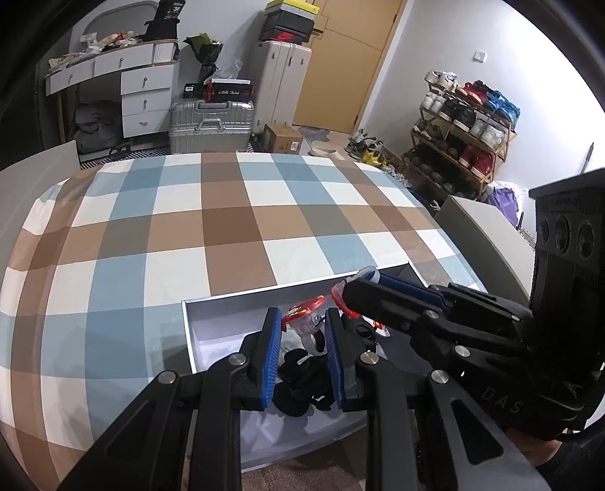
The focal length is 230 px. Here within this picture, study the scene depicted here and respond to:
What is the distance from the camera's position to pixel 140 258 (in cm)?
19.4

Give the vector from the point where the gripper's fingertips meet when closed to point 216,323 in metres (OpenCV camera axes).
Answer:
(-0.059, 0.010, 0.016)

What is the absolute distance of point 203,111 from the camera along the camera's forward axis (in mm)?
960

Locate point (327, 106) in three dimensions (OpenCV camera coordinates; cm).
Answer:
(23.2, -143.3, 185.6)

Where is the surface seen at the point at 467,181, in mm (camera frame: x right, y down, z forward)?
(1066, -502, 1178)

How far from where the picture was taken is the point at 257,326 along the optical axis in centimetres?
17.3

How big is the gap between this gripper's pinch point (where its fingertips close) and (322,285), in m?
0.036

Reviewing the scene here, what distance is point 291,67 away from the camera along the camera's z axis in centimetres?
106.9

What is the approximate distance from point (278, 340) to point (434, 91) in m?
1.778

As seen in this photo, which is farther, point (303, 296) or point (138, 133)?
point (138, 133)

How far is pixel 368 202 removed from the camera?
1.217ft

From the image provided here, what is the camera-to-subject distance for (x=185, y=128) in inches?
39.00

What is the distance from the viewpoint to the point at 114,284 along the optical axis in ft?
0.545

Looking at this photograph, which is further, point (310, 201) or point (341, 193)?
point (341, 193)

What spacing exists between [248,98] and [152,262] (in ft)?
3.968

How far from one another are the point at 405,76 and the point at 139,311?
7.861 feet

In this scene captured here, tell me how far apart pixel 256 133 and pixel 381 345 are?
1.523m

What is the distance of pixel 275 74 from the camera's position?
1.084 m

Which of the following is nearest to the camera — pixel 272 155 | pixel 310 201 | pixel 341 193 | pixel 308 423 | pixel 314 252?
pixel 308 423

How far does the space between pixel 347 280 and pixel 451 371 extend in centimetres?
7.7

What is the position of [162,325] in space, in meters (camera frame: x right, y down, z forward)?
(-0.115, 0.055, 0.161)

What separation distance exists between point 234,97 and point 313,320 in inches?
51.00

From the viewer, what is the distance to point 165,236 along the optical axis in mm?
221

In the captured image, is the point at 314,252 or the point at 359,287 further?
the point at 314,252

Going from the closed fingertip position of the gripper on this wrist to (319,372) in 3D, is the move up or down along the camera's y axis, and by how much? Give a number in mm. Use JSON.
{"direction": "down", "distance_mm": 35}

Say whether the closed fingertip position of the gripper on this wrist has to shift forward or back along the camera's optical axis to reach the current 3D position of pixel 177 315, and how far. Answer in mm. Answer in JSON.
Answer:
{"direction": "forward", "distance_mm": 40}

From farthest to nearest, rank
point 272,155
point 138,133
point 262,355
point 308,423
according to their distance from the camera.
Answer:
point 138,133
point 272,155
point 308,423
point 262,355
